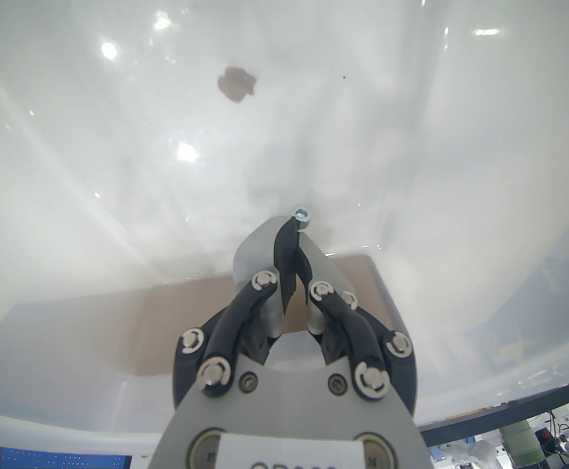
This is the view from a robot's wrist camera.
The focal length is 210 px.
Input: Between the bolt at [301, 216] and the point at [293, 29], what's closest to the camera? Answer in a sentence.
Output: In the comparison between the bolt at [301, 216] and the point at [293, 29], the closer to the camera is the point at [293, 29].
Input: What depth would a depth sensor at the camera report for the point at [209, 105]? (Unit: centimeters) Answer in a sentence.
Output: From where the picture was taken, the point at [209, 105] is about 8.3 cm away.
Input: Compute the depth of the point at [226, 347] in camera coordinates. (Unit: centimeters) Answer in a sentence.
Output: Judging by eye, the point at [226, 347] is 6.6 cm from the camera.
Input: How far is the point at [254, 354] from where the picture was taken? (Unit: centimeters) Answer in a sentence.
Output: The point at [254, 354] sits 8.4 cm from the camera.
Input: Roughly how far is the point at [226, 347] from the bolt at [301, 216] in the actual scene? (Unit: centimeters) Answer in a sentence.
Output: The distance of the point at [226, 347] from the bolt at [301, 216] is about 8.2 cm.
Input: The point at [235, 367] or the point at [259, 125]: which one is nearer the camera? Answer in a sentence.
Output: Weighing the point at [235, 367] against the point at [259, 125] for camera distance, the nearer is the point at [235, 367].
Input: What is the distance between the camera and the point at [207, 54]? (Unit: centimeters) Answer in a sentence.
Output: The range from the camera to the point at [207, 54] is 7.2 cm.
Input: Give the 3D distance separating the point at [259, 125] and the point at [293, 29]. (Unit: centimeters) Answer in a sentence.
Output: The segment joining the point at [259, 125] and the point at [293, 29] has a length of 3.4 cm.
